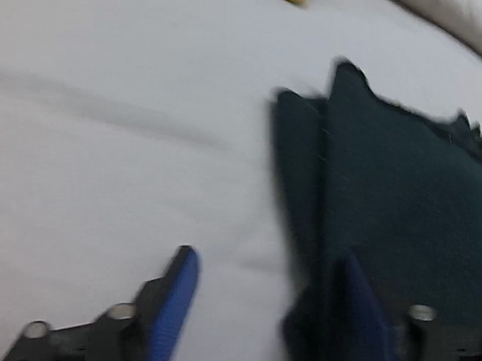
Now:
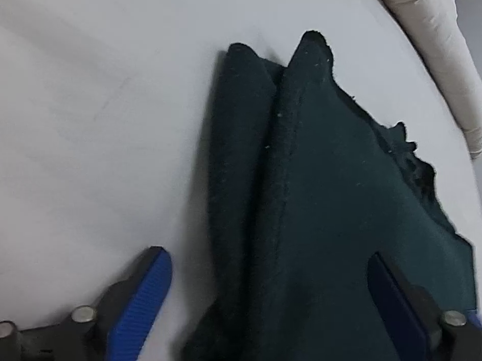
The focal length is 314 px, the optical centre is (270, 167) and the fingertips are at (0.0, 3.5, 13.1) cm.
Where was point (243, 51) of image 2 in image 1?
[288, 96]
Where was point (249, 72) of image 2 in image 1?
[295, 111]
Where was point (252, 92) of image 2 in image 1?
[301, 125]
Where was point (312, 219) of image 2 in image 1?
[374, 202]
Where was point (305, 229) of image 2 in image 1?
[370, 210]
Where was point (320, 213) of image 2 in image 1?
[381, 196]
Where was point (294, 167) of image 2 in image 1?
[347, 165]
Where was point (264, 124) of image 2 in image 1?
[317, 146]
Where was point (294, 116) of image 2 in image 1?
[340, 133]
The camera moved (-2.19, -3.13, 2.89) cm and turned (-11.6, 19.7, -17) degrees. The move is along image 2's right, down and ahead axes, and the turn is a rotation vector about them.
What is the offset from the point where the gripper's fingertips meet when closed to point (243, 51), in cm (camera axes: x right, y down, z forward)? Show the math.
Same point in image 1: (288, 96)
Lens distortion: too large to triangulate
Estimated depth ≈ 15.5 cm
Right of the camera ≈ -1.4 cm
Down from the camera ≈ -6.0 cm
From the fingertips = (right, down, depth) − fingertips = (-1.4, -6.0, 15.5) − (0.0, 3.5, 13.1) = (-1.4, -9.5, 2.4) cm
Between the fingers? no
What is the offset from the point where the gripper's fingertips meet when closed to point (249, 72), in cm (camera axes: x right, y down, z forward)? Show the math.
Same point in image 1: (295, 111)
Lens distortion: small
Corrected for the turn = (295, 111) rotated by (11.6, -19.7, 17) degrees = (212, 34)
Shift in y = 34 − 72 = -38 px
Pixels from centre = 34 − 167 = -133 px
Depth = (focal length × move down − pixels from centre × move ahead) ÷ shift = (314 × (-3.13) − (-133) × 2.89) ÷ (-38) = (-982.82 − (-384.37)) ÷ (-38) = -598.45 ÷ (-38) = 15.7 cm
Right of the camera = (x − centre x) × depth ÷ focal length = (249 − 270) × 15.7 ÷ 314 = -1.1 cm
Down from the camera = (y − centre y) × depth ÷ focal length = (72 − 167) × 15.7 ÷ 314 = -4.8 cm
From the fingertips = (right, down, depth) − fingertips = (-1.1, -4.8, 15.7) − (0.0, 3.5, 13.1) = (-1.1, -8.3, 2.6) cm
Between the fingers? no
